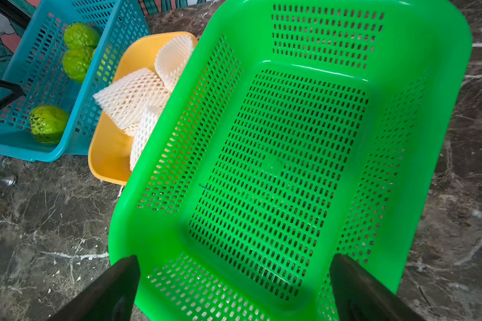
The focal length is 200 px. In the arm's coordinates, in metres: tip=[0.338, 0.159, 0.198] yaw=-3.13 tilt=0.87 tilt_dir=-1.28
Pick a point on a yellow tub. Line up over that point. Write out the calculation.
Yellow tub: pixel (110, 146)
Spot straight below the gripper: (276, 248)
Gap right in the image ≈ -0.270 m
Gap up in the image ≈ 0.147 m
Image right, in the arm's axes = (cos(yaw), sin(yaw)) = (cos(-3.13), sin(-3.13)) = (-1.000, -0.012)
Image up, in the arm's axes = (-sin(yaw), cos(yaw)) = (0.012, -1.000)
Move = gap right * image right + gap up * image up = -0.270 * (-1.000, -0.012) + 0.147 * (0.012, -1.000) = (0.272, -0.144) m
New position = tip + move = (0.338, 0.159) + (0.272, -0.144) = (0.610, 0.015) m
Distance to move = sqrt(0.272^2 + (-0.144)^2) = 0.308 m
Lined up before moving (within 0.02 m)? 0.308 >= 0.02, so no
